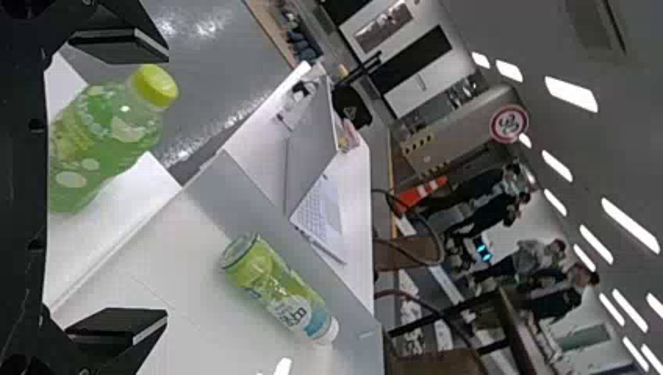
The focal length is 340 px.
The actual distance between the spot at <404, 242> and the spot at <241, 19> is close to 314.7 cm.
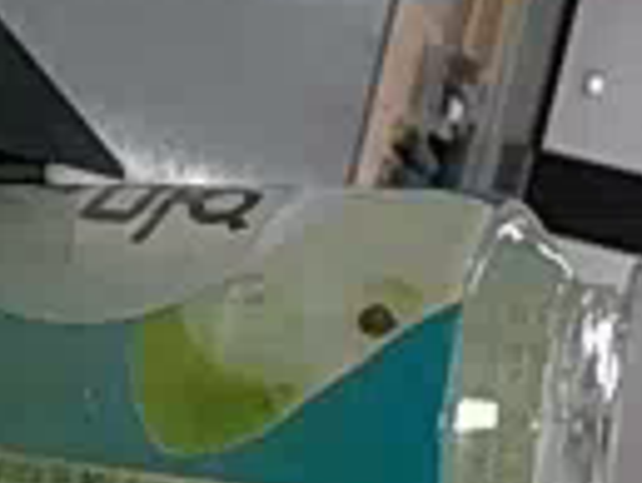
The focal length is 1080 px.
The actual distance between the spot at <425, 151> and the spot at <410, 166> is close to 11.5 cm.
